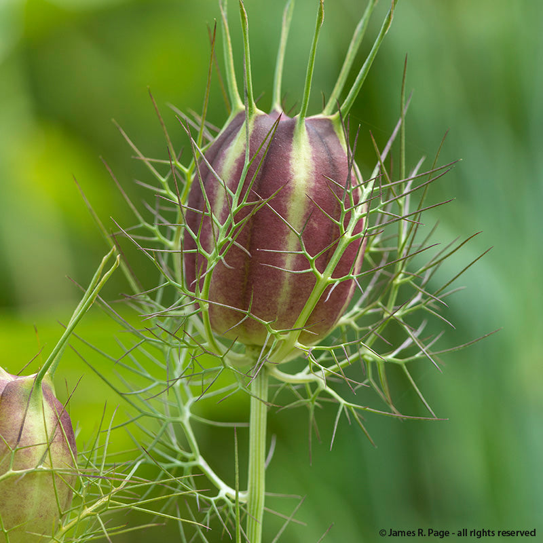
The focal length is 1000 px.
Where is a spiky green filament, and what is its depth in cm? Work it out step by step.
Location: (78, 315)
Edge pixels: (37, 385), (115, 249)
Apparent span = √((115 − 37)² + (385 − 249)²) = 157 px
Real span ≈ 1.5 cm
Distance from the camera = focal length × real span ÷ apparent span = 1000 × 1.5 ÷ 157 = 9.6 cm
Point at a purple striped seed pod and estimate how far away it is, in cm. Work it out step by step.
Location: (273, 227)
Edge pixels: (260, 345), (285, 115)
Apparent span = √((285 − 260)² + (345 − 115)²) = 231 px
Real span ≈ 2.6 cm
Distance from the camera = focal length × real span ÷ apparent span = 1000 × 2.6 ÷ 231 = 11.3 cm
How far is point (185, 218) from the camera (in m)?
0.120
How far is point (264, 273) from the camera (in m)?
0.110
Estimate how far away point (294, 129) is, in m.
0.112
